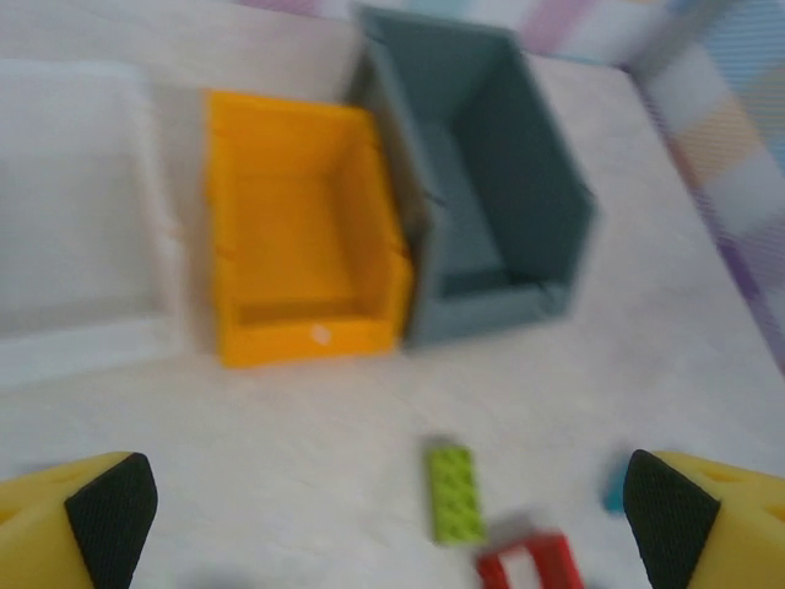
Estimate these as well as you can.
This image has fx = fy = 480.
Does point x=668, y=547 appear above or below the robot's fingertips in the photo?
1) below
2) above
1
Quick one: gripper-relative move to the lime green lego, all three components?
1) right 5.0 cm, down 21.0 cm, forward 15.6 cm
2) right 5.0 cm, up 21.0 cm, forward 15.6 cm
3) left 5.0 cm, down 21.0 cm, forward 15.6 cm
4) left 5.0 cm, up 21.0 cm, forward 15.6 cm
1
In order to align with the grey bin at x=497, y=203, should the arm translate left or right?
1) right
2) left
1
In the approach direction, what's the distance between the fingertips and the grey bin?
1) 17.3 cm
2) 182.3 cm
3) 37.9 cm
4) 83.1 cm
3
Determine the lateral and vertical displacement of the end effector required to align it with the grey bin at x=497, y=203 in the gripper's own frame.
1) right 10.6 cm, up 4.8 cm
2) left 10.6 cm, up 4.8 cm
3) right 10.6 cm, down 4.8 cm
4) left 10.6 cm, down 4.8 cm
3
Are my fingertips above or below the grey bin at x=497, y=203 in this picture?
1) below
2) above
1
